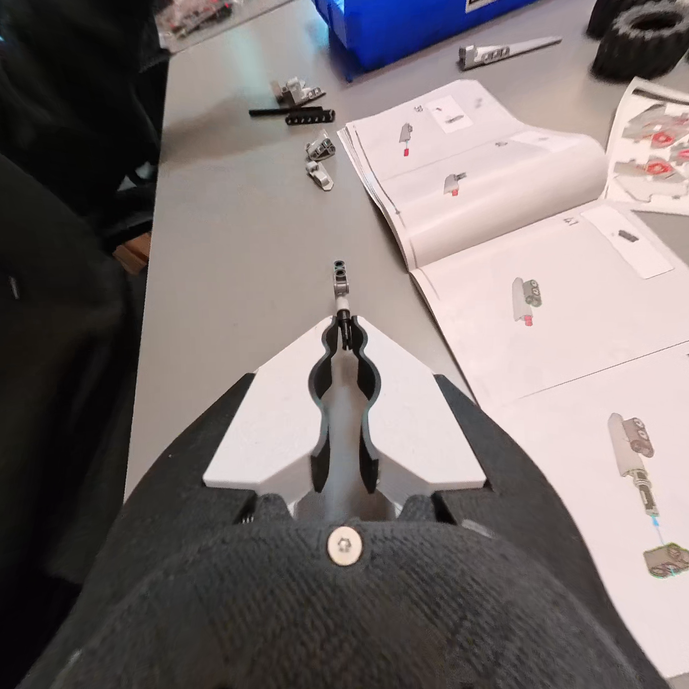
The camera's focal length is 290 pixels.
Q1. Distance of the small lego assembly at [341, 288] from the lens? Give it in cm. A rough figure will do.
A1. 16 cm.

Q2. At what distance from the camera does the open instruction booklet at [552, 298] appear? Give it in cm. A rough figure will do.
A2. 16 cm.

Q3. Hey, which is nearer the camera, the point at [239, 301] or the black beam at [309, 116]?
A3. The point at [239, 301].

